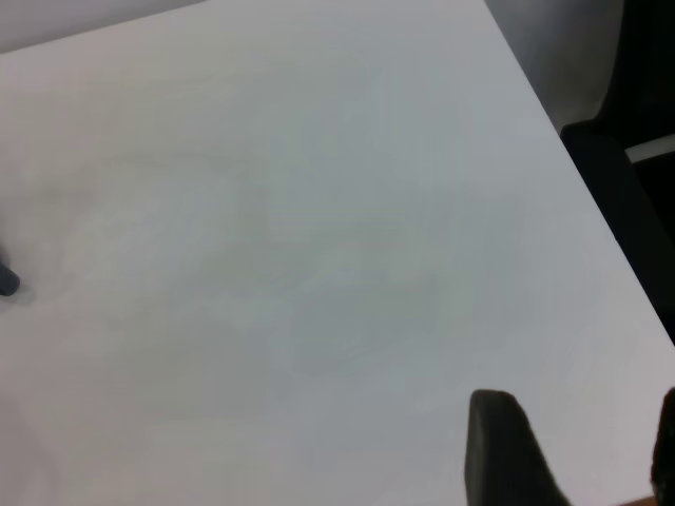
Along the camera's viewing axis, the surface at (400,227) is 0.550 metres out.
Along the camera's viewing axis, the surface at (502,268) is 0.524 metres out.
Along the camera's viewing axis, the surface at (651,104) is 0.851 metres out.
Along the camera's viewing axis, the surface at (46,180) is 0.601 metres out.
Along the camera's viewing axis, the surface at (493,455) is 0.099 metres out.
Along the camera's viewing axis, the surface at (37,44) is 0.703 metres out.
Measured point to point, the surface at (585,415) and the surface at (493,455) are 0.406 metres apart.
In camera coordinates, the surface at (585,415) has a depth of 0.463 metres.
